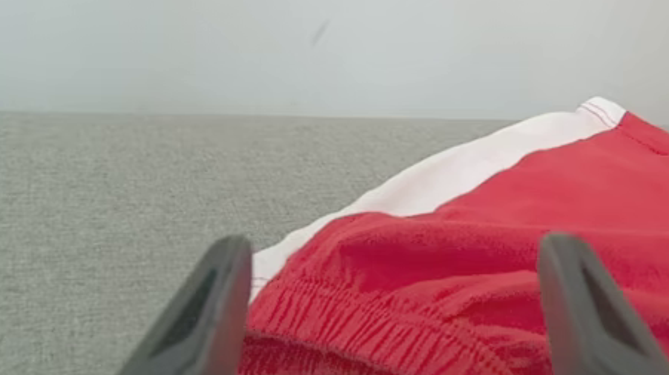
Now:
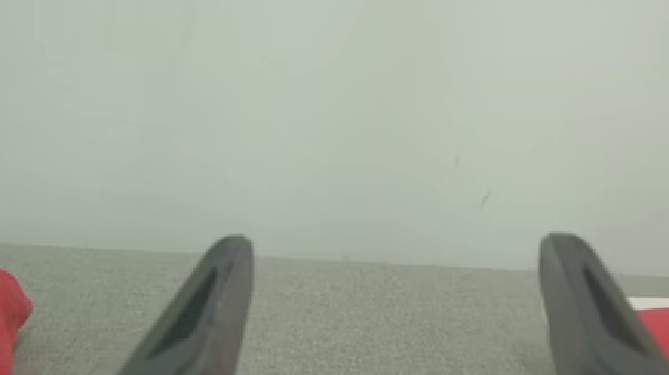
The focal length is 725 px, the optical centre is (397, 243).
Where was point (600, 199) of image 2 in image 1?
[455, 32]
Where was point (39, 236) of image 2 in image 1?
out of view
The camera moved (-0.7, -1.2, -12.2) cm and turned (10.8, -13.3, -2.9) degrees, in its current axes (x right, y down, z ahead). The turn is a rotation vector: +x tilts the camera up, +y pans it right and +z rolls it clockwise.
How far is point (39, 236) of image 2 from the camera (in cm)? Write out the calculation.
Match in image 1: out of view, so can't triangulate
Depth ≈ 62.9 cm
